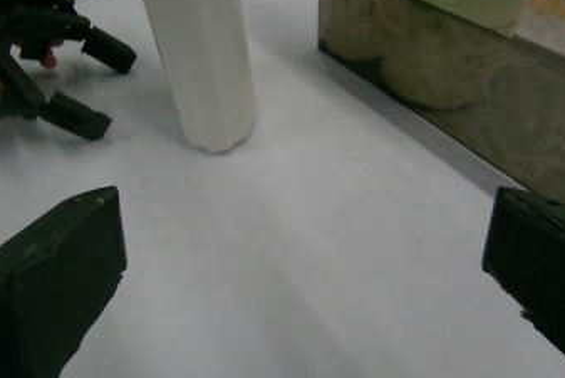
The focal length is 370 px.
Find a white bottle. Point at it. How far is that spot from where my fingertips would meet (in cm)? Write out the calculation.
Where the fingertips would meet: at (299, 197), depth ≈ 11.2 cm
White bottle: at (193, 4), depth ≈ 18.1 cm
Ahead = object depth - fingertip depth = 18.1 - 11.2 = 6.9 cm
Right of the fingertips ≈ -4.7 cm
Down from the fingertips ≈ -9.2 cm
Straight-line distance = √(ahead² + right² + down²) = √(6.9² + (-4.7)² + (-9.2)²) = 12.4 cm
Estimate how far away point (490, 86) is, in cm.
20.1
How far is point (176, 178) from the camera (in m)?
0.240
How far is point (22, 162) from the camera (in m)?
0.259
